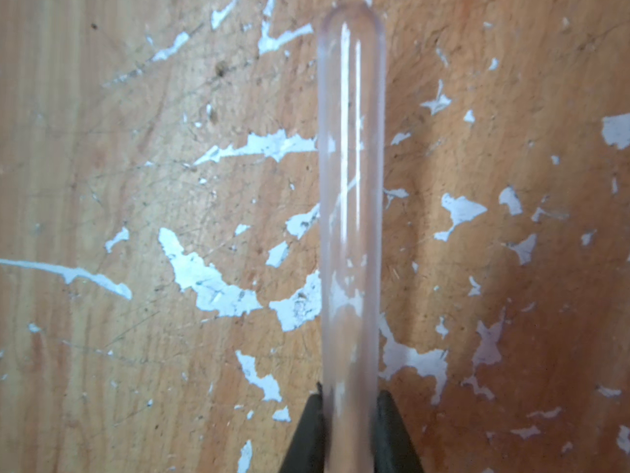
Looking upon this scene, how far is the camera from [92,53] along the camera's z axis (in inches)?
4.02

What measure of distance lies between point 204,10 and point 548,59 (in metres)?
0.099

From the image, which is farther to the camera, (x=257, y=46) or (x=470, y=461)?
(x=470, y=461)

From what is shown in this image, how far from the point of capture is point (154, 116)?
0.104 metres

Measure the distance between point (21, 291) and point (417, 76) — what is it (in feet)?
0.480

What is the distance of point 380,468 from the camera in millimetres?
71

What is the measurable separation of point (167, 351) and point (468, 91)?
0.416ft

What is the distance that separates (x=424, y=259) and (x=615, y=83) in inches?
2.85

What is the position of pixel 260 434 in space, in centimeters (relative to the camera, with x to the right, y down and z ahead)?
(-1.9, 6.7, 12.6)

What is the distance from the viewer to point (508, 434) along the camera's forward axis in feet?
0.371

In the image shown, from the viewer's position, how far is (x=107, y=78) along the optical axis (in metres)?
0.103

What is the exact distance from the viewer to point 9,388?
13.4 cm

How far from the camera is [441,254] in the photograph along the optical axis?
3.99 inches

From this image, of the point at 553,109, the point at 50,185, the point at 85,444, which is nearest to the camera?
the point at 553,109

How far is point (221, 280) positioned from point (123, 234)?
34 millimetres

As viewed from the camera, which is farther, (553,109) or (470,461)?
(470,461)

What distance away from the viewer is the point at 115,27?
0.099 meters

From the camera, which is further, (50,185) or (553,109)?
(50,185)

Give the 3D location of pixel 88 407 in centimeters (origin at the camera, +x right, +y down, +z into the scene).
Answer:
(-8.1, 5.8, 13.2)

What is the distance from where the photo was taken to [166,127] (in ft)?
0.342

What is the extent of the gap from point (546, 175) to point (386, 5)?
2.61 inches

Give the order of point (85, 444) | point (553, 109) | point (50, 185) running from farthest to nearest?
point (85, 444) > point (50, 185) > point (553, 109)

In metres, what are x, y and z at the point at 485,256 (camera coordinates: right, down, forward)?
(0.055, 0.006, 0.100)
